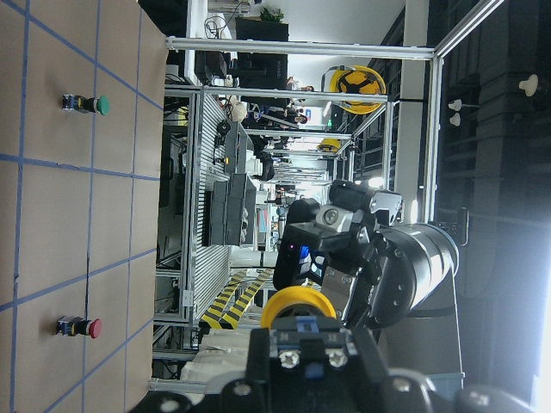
**Question:** depth from camera for the surface at (363,358)
**Answer:** Approx. 5.2 inches.

**Question:** Which lies at a shorter distance from the camera: the surface at (324,393) or the surface at (82,174)?
**Answer:** The surface at (324,393).

**Question:** Compute the norm of the vector from the surface at (391,348) to the surface at (363,358).
**Answer:** Approx. 11.3 inches.

**Question:** In this image, is the surface at (389,51) over 100 inches away from the camera?
**Answer:** No.

**Question:** Say the depth of the surface at (233,210).
**Answer:** Approx. 75.6 inches.

**Question:** How far is it from the surface at (324,393) over to the surface at (82,174)?
**Answer:** Approx. 33.6 inches.

**Question:** depth check: the surface at (8,105) vs the surface at (391,348), which is farther
**Answer:** The surface at (8,105).

**Question:** Please estimate how far the surface at (389,51) lies from the surface at (8,105).
**Answer:** Approx. 42.9 inches.

